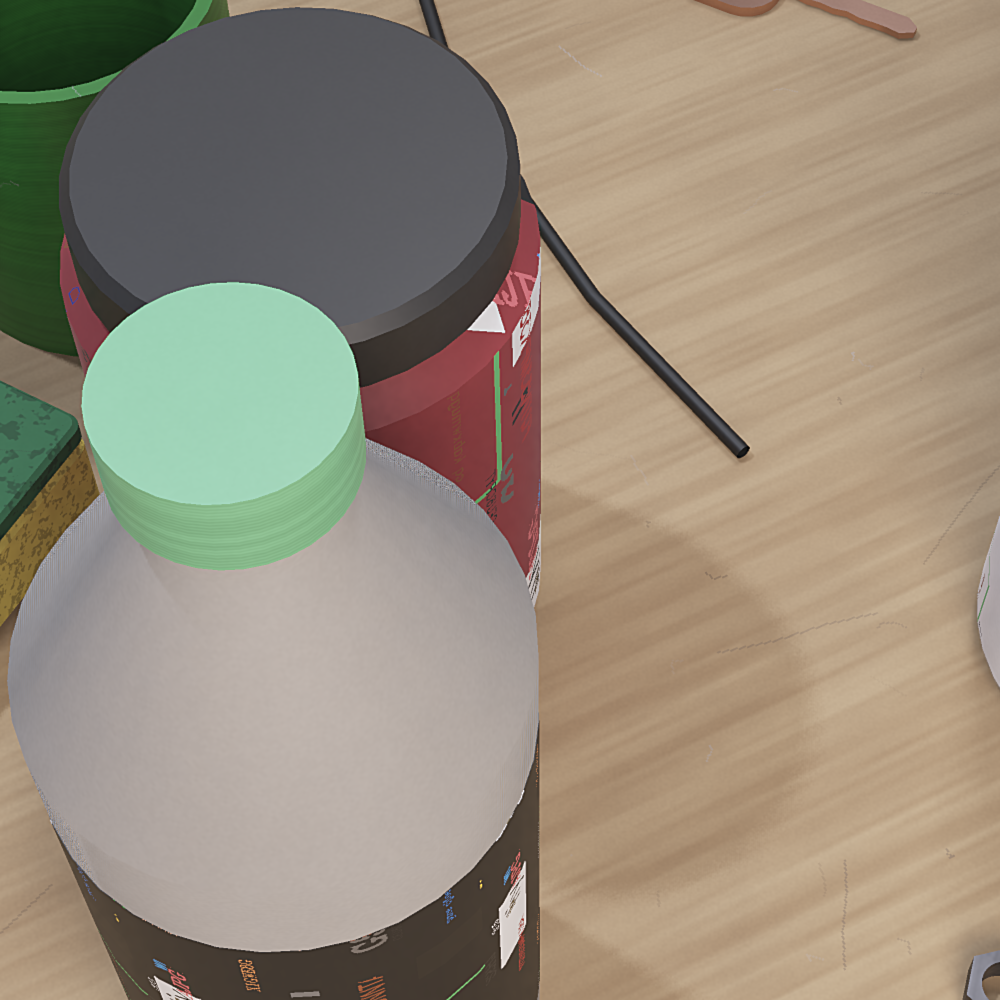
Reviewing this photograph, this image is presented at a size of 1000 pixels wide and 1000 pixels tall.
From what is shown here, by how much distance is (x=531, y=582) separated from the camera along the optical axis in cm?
41.7

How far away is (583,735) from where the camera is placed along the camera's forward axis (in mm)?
419

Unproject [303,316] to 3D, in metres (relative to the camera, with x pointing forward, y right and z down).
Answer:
(0.242, -0.022, -0.020)

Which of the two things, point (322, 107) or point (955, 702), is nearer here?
point (322, 107)

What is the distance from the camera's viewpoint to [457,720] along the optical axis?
26.6 centimetres

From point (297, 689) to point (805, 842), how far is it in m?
0.179

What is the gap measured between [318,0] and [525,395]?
0.204m

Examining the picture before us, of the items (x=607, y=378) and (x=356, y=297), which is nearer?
(x=356, y=297)

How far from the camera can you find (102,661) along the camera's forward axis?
10.16 inches

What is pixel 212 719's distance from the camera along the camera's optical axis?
0.254m

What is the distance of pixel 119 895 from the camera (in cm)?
28.0

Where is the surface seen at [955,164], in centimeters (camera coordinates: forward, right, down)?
(49.9, 10.4, -7.7)

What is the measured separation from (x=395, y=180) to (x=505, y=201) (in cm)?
1.7

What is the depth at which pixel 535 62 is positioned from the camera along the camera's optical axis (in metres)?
0.519

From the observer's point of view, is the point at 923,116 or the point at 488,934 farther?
the point at 923,116

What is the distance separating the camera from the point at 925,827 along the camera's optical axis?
0.408 meters

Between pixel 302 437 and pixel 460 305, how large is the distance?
9.9 centimetres

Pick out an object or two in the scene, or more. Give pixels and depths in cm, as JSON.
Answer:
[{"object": "bottle", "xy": [281, 681], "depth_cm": 25.1}]
